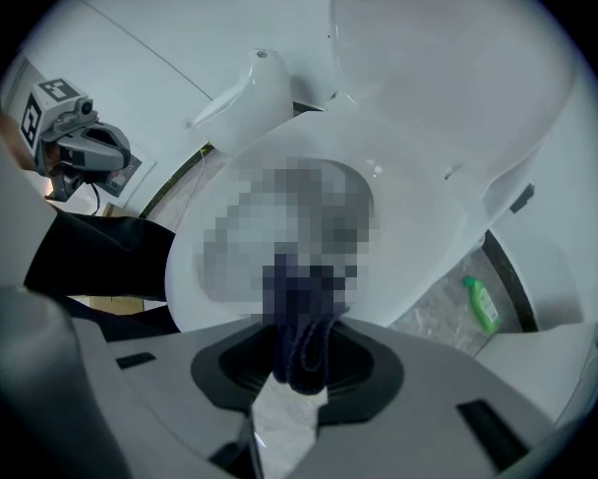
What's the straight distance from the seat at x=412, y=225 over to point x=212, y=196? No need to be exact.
roughly 0.31 m
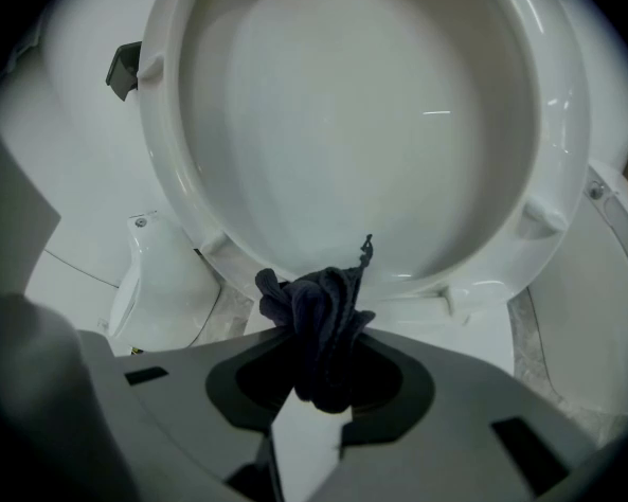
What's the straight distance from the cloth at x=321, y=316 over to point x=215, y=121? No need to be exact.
roughly 0.18 m
